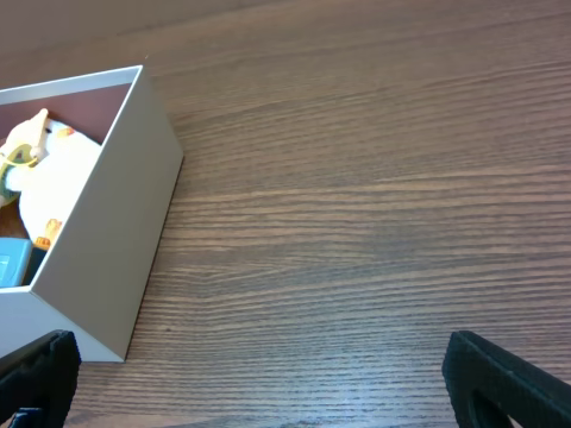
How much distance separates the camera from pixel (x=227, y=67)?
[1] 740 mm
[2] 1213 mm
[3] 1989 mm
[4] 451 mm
[4] 451 mm
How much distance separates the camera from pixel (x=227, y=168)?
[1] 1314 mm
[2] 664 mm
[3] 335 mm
[3] 335 mm
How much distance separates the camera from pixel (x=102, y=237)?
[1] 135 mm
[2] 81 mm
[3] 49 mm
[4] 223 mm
[4] 223 mm
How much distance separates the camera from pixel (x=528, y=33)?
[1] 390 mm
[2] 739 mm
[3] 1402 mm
[1] 390 mm
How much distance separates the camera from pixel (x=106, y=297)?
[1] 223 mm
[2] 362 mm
[1] 223 mm
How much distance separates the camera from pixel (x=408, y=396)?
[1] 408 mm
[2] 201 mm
[2] 201 mm
